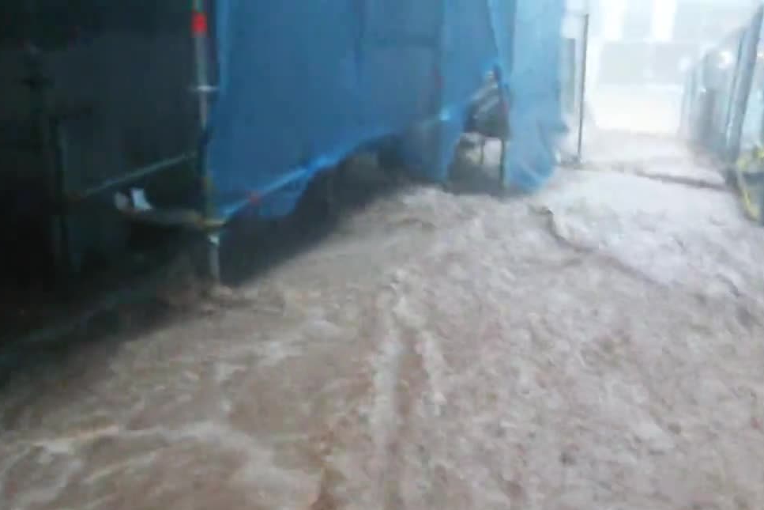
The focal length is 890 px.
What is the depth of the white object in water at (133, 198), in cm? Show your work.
Opposite edges: (115, 205), (153, 205)
Actual span ≈ 19.4 cm
Apparent span = 153 - 115 = 38 px
Distance = focal length × actual span / apparent span = 890 × 19.4 / 38 = 454.4 cm
